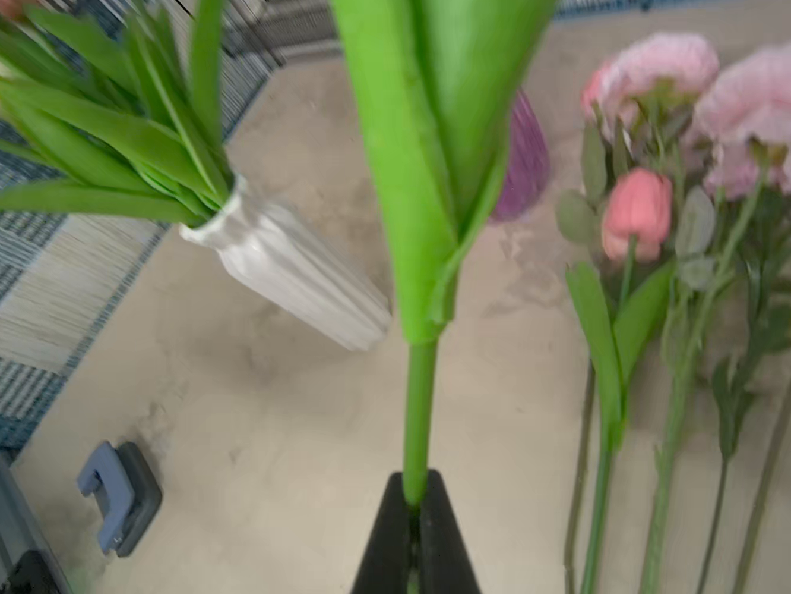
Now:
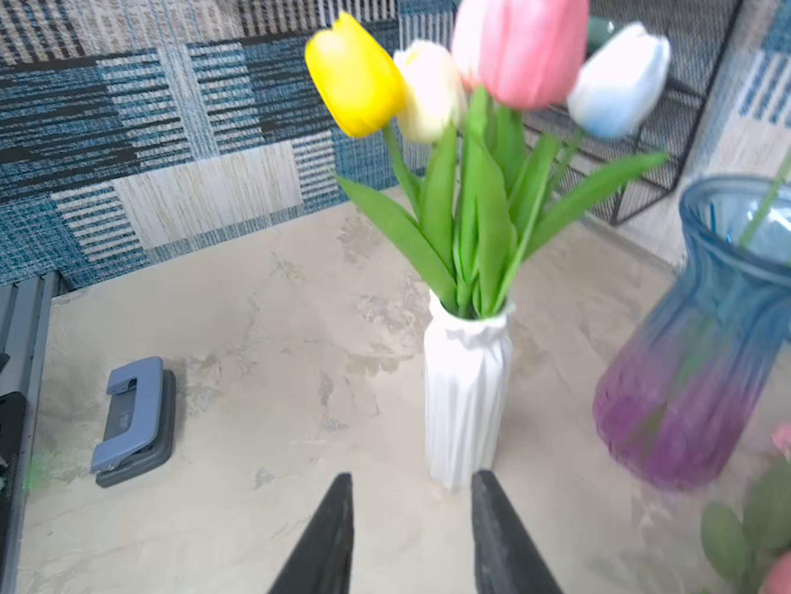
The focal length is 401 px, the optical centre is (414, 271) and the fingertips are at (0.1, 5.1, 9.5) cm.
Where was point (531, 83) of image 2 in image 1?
out of view
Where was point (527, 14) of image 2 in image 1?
out of view
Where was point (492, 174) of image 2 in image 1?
[43, 94]
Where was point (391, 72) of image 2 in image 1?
out of view
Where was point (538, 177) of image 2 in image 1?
[117, 62]
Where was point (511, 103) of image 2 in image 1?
out of view
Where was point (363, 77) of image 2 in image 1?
out of view
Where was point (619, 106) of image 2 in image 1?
out of view
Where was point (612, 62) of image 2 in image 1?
out of view
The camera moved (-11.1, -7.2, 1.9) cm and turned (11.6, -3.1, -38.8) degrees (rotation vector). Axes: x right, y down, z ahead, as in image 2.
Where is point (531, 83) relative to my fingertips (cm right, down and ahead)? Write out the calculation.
Same point in image 1: out of view, so can't triangulate
Estimated depth ≈ 14.3 cm
Right of the camera ≈ 4.2 cm
Down from the camera ≈ -6.3 cm
From the fingertips = (right, down, depth) - fingertips = (4.2, -6.3, 14.3) - (0.1, 5.1, 9.5) = (4.1, -11.4, 4.8) cm
Would the fingertips close on that exact spot? no
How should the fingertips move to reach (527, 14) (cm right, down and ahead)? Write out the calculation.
Same point in image 1: out of view, so can't triangulate
Estimated depth ≈ 12.8 cm
Right of the camera ≈ 3.6 cm
Down from the camera ≈ -7.7 cm
From the fingertips = (right, down, depth) - fingertips = (3.6, -7.7, 12.8) - (0.1, 5.1, 9.5) = (3.5, -12.8, 3.3) cm
Would the fingertips close on that exact spot? no
